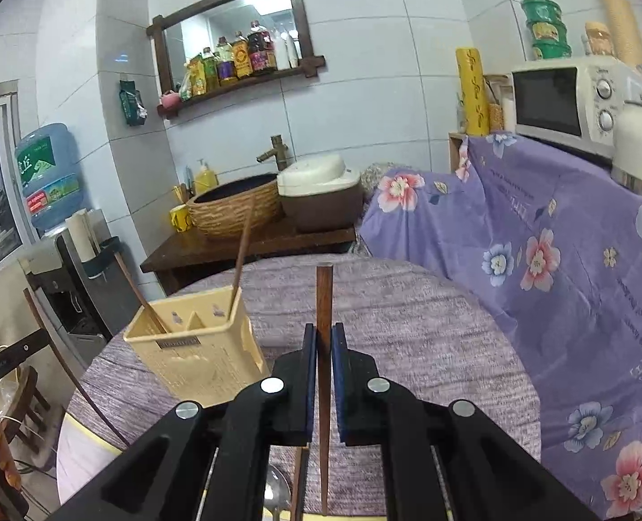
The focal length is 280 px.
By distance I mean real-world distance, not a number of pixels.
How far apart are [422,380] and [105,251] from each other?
3.401 feet

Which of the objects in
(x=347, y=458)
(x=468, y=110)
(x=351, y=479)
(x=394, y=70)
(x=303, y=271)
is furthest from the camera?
(x=394, y=70)

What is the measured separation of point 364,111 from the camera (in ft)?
3.42

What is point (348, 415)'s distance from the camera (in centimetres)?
6.3

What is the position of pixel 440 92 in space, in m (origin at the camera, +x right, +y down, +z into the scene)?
(0.521, -0.741, 0.967)

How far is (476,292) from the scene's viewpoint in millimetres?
709

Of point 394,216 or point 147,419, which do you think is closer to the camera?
point 147,419

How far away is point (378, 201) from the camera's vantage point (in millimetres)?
774

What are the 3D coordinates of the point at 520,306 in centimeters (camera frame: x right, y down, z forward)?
(52.1, 12.0, 57.7)

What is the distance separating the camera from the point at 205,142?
3.655ft

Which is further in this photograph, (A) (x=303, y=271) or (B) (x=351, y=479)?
(A) (x=303, y=271)

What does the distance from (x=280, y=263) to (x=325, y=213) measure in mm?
198

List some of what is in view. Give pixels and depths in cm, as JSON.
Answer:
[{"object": "metal spoon", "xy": [276, 492], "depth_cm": 21.4}]

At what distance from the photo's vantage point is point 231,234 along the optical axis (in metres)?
0.88

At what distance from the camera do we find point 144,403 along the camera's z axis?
33.5 centimetres

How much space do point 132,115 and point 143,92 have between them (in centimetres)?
21.6

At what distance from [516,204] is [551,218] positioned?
0.19 meters

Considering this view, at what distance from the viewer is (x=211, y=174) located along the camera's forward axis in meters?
1.15
